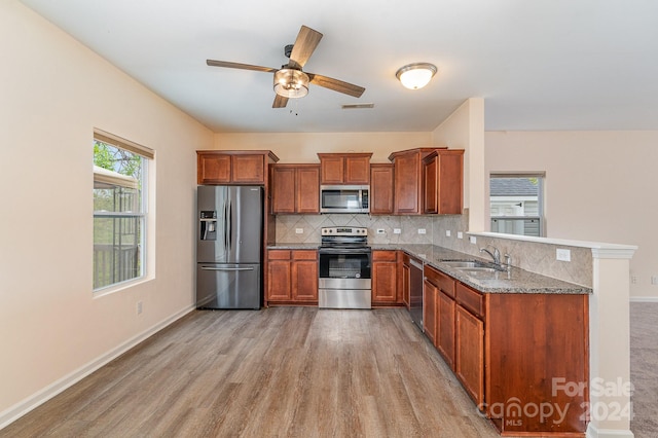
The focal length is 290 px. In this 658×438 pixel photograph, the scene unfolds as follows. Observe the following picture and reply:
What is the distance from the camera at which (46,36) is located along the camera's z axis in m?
2.07

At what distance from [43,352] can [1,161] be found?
1.32 meters

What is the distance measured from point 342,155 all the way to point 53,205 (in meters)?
3.32

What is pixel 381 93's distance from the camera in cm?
327

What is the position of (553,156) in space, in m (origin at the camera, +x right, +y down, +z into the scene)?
(3.64, -1.01, 4.66)

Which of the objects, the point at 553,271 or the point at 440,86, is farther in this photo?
the point at 440,86

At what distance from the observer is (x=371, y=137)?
487 cm

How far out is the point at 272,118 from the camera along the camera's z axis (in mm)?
4137

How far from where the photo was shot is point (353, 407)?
201 centimetres

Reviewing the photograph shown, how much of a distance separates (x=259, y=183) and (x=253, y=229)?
0.71 metres

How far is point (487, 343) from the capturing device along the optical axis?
71.4 inches

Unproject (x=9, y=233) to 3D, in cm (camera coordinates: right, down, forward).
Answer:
(-205, 10, 185)

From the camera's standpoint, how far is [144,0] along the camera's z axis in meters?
1.88

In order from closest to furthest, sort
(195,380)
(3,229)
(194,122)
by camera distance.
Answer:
(3,229) < (195,380) < (194,122)

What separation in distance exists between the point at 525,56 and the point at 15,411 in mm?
4636

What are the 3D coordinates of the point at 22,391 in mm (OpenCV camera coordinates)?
(-2039, 1144, 1913)

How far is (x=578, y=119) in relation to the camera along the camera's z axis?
4082mm

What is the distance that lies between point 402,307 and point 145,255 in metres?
3.41

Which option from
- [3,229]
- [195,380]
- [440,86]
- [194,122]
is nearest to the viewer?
[3,229]

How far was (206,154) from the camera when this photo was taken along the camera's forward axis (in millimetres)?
4297

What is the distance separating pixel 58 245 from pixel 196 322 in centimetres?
188

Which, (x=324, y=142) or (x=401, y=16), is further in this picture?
(x=324, y=142)
